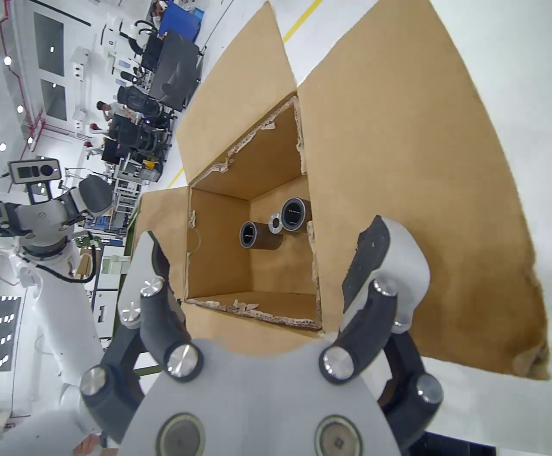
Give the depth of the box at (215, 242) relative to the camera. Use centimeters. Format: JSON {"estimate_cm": 43.5}
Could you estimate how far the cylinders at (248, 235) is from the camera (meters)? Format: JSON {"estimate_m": 0.405}
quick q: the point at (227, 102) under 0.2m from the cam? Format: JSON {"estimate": false}
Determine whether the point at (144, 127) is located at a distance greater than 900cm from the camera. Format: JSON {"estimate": false}
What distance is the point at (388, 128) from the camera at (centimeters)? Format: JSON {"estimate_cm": 13.0}
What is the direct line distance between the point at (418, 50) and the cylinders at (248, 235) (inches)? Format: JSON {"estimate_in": 13.6}
